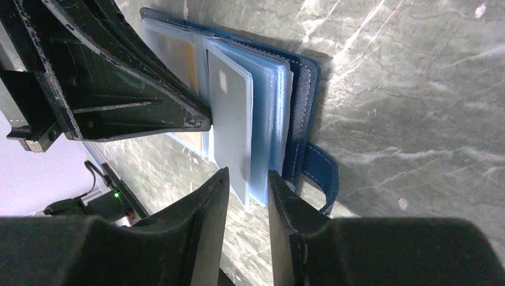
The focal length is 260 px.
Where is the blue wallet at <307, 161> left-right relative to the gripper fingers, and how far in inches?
right by 1.3 inches
